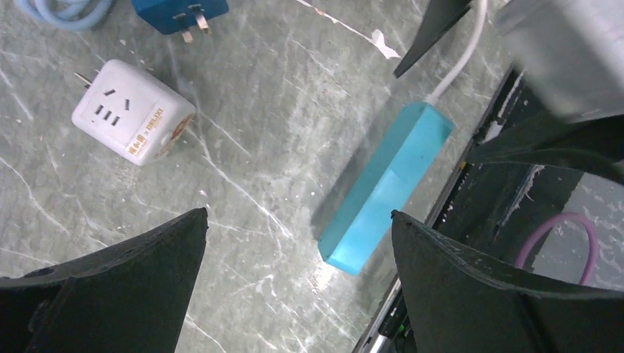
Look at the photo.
Wider than 4 inches? I mean the teal rectangular socket block @ (421,129). Write 1 for yes and 0 for no.
Answer:
0
Give me a length estimate for the teal rectangular socket block @ (421,129).
Answer:
6.0 inches
I'd like to know which is nearer the camera: the teal rectangular socket block @ (421,129) or the white cube socket @ (133,113).
Answer:
the white cube socket
